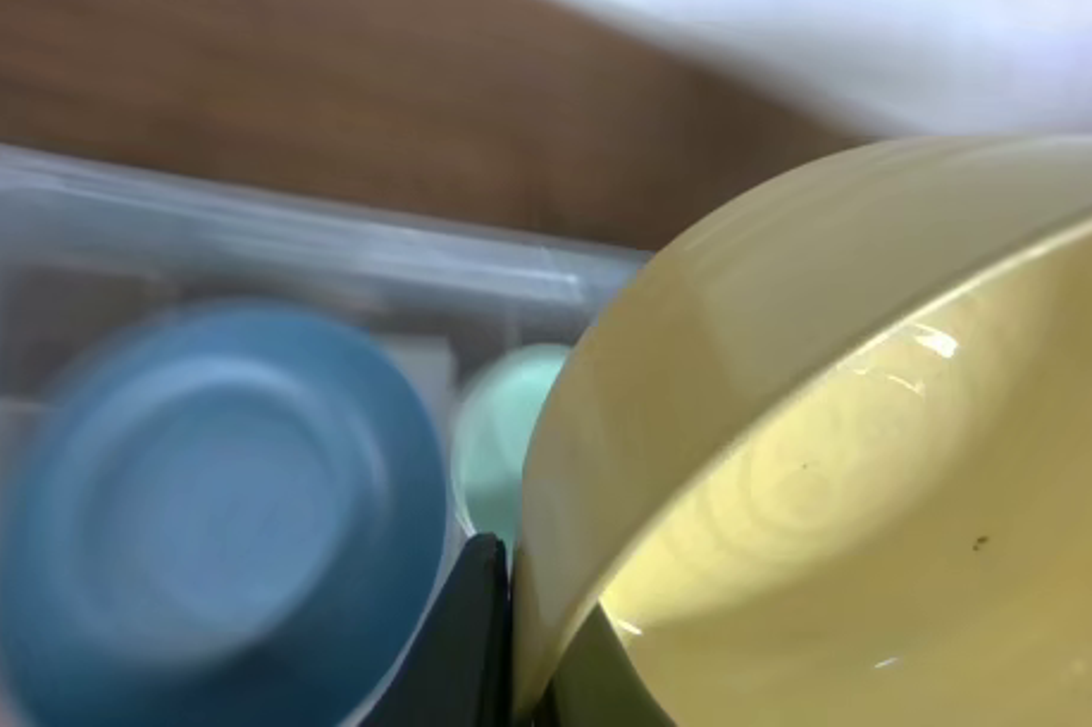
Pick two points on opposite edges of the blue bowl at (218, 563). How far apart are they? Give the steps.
True size ≈ 18.9 cm
Edges: (5, 516), (444, 516)
Size in pixels = 444 − 5 = 439 px
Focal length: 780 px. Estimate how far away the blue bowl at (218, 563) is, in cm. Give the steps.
Depth = focal length × true size / size in pixels = 780 × 18.9 / 439 = 33.6 cm
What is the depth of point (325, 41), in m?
0.439
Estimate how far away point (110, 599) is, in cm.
33.6
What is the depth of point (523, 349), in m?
0.492
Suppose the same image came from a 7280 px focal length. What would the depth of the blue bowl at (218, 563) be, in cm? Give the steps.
Depth = focal length × true size / size in pixels = 7280 × 18.9 / 439 = 313.4 cm
